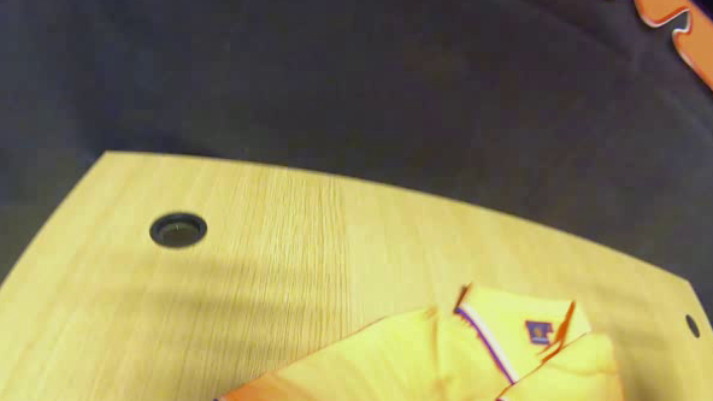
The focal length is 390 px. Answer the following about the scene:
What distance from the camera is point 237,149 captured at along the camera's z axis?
0.458m

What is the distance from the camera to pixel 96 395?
18.5 centimetres

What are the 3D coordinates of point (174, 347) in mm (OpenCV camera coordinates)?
(-132, 120, 239)

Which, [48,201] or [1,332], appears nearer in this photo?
[1,332]

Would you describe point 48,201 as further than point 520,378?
Yes

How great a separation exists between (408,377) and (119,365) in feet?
0.716

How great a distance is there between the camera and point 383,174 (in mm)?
489

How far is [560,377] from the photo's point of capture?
0.983 feet

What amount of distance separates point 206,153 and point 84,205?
0.165m

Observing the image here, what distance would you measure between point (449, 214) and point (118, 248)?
15.06 inches

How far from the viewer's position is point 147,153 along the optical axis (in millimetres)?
449

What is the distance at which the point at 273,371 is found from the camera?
0.779ft

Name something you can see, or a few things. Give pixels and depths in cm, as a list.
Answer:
- wooden table (105, 342): 22.4 cm

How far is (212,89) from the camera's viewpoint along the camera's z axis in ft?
1.298

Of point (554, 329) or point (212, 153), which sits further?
point (212, 153)

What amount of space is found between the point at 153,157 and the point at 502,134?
0.433m

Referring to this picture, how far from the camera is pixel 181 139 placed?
1.433 feet

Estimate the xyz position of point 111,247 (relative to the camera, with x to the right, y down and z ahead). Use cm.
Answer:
(-23.1, 4.1, 31.2)
